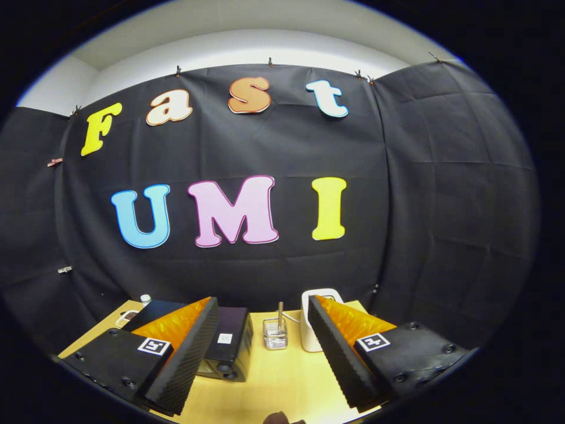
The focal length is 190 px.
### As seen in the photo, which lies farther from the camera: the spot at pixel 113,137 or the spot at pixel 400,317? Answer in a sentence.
Comparing how far the spot at pixel 113,137 and the spot at pixel 400,317 are from the camera, the farther is the spot at pixel 400,317.

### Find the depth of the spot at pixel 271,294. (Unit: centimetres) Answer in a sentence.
The photo places the spot at pixel 271,294 at a depth of 81.7 centimetres.

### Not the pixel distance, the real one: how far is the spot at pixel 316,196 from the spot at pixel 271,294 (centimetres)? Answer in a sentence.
A straight line from the spot at pixel 316,196 to the spot at pixel 271,294 would be 54.4 centimetres long.

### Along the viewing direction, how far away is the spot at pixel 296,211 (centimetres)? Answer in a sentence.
The spot at pixel 296,211 appears at a camera distance of 79.5 centimetres.

